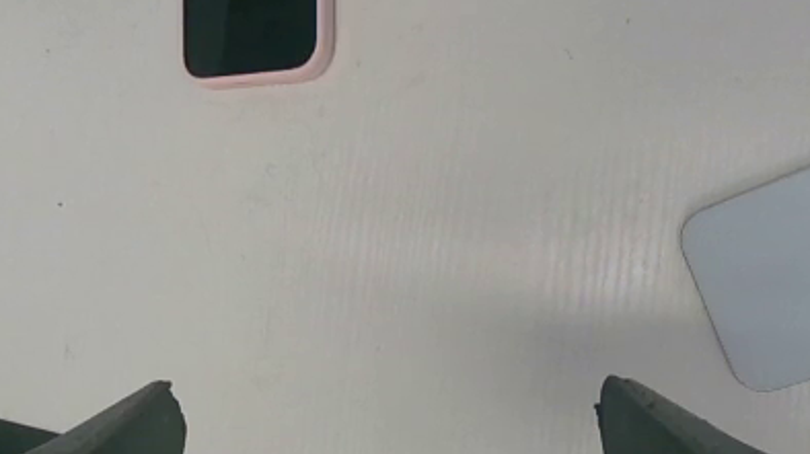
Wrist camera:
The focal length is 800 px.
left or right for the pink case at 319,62 Left.
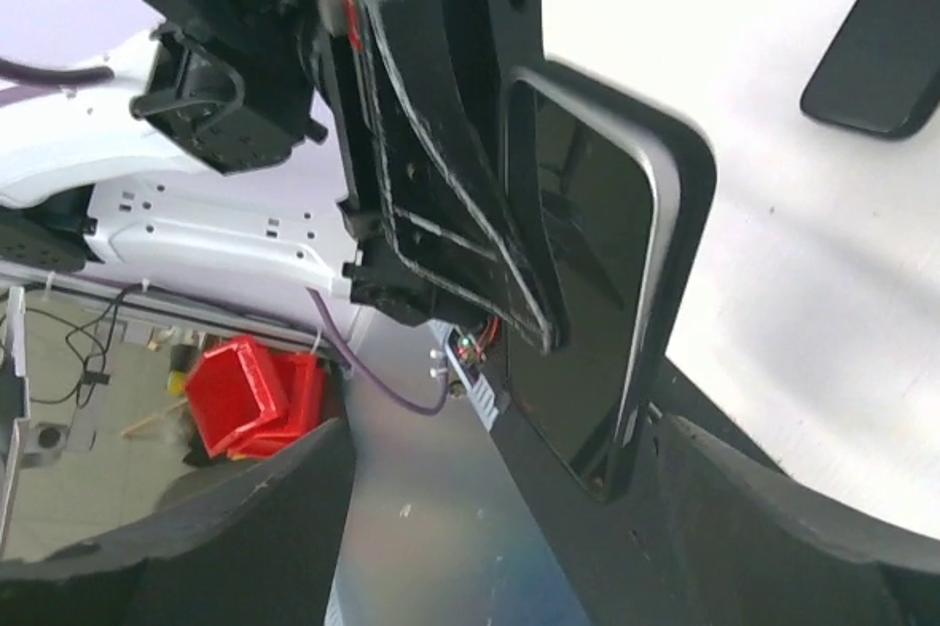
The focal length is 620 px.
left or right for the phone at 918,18 Right.
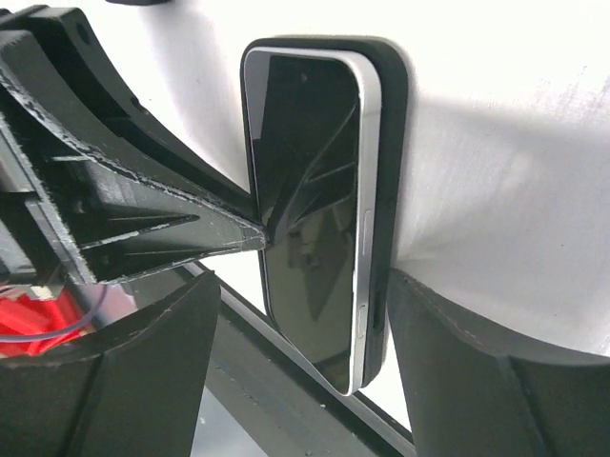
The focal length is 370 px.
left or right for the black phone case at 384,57 Right.
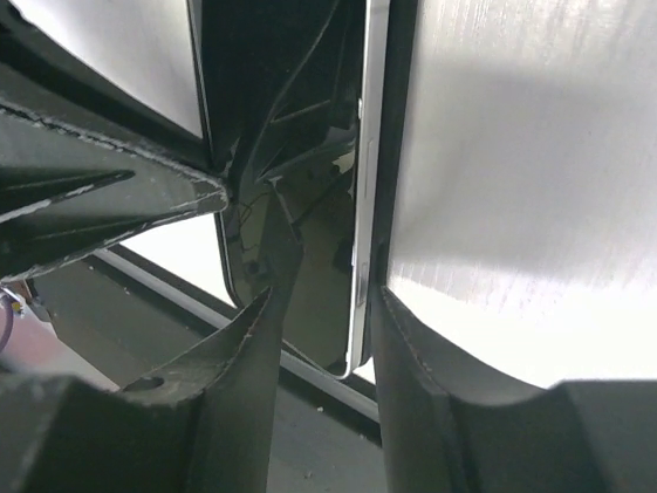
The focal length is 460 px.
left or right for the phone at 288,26 Left.
